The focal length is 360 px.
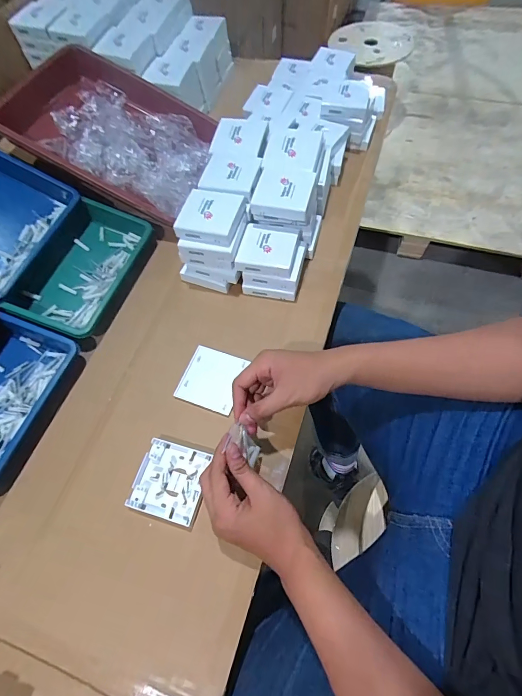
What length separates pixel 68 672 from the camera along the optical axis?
1.240ft

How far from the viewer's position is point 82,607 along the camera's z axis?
0.41 metres

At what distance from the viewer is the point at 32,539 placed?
0.44 metres

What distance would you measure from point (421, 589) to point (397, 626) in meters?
0.04

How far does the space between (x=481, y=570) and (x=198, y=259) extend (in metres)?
0.50

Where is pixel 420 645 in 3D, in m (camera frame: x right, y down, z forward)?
(0.144, 0.269, 0.323)

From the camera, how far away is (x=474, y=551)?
32.5 centimetres

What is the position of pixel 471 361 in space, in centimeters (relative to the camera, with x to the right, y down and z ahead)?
(22.6, 1.4, 38.4)

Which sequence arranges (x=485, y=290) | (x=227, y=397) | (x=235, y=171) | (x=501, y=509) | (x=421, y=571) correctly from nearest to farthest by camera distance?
(x=501, y=509), (x=421, y=571), (x=227, y=397), (x=235, y=171), (x=485, y=290)

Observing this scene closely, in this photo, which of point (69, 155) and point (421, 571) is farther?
point (69, 155)

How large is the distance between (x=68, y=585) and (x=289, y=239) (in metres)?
0.54

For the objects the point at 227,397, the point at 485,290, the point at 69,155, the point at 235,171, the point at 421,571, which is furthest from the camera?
the point at 485,290

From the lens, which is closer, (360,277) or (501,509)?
(501,509)

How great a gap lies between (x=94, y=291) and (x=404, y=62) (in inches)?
79.36

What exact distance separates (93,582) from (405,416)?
42.8 centimetres

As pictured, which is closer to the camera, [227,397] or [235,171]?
[227,397]

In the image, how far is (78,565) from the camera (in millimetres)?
431

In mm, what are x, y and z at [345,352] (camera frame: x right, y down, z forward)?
(99, 5, 420)

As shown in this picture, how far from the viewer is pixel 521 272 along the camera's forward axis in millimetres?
1466

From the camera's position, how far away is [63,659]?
384 millimetres

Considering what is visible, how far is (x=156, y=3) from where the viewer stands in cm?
70.0

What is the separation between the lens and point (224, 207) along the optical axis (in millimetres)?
533

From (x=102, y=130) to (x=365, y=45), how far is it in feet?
4.11
